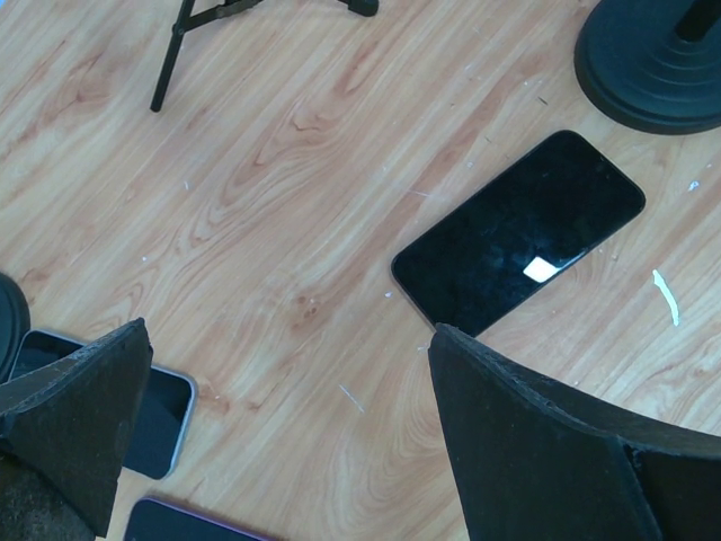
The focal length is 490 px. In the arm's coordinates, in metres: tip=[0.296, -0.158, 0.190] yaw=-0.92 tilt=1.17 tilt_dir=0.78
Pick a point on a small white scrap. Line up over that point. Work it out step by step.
Small white scrap: pixel (668, 296)
Where the gripper would land: (364, 371)
Error right in the picture ≈ 0.179 m
Error up in the picture ≈ 0.042 m
Picture right, in the arm's axes = (cos(yaw), sin(yaw)) = (cos(-0.92), sin(-0.92)) = (0.606, -0.796)
Picture up, in the arm's axes = (-sin(yaw), cos(yaw)) = (0.796, 0.606)
Move = error right · picture right + error up · picture up = 0.179 · (0.606, -0.796) + 0.042 · (0.796, 0.606) = (0.142, -0.117) m
Target = tip + move = (0.296, -0.158) + (0.142, -0.117) = (0.438, -0.275) m
Length of the move = √(0.142² + (-0.117)²) = 0.184 m
Lined up before moving (within 0.02 m)? 0.184 ≥ 0.02, so no
